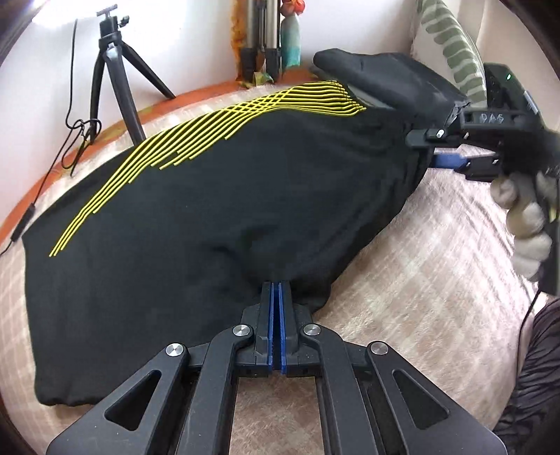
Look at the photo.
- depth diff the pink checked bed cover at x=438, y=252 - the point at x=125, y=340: 5.2cm
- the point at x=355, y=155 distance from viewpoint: 18.2cm
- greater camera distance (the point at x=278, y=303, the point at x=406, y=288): The point at x=406, y=288
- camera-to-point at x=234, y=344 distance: 6.8cm
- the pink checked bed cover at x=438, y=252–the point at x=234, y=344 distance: 17.6cm
